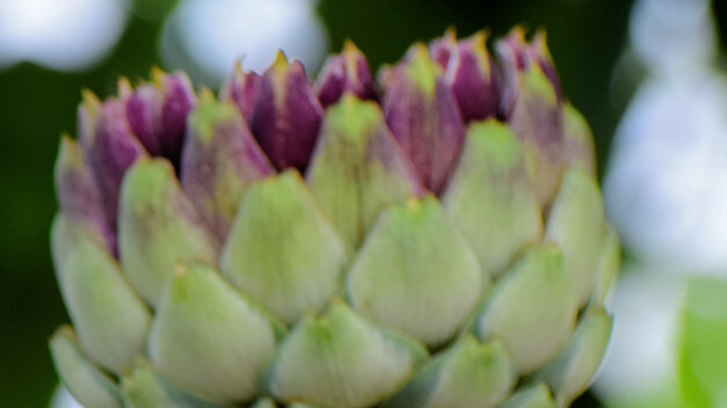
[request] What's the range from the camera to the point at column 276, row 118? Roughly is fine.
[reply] 0.44 meters
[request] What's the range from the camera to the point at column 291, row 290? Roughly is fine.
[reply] 0.44 meters
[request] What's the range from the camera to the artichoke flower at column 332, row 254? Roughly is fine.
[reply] 0.44 meters
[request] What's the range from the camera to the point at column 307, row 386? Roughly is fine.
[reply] 0.44 meters
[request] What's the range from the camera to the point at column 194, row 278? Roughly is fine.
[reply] 0.44 meters
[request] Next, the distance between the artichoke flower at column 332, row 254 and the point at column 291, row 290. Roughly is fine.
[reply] 0.01 meters
